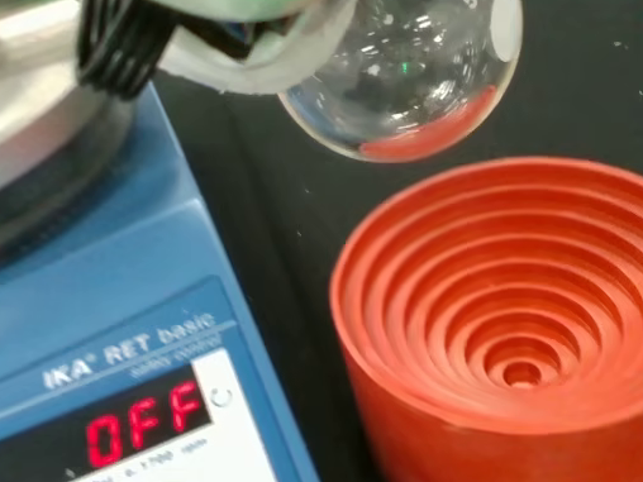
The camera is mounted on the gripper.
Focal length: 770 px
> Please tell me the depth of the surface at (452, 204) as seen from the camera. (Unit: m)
~0.224 meters
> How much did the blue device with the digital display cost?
The photo can't tell us what the blue device cost.
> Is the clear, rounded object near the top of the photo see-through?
Yes, the rounded object is see-through.
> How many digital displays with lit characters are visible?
There is one lit digital display.
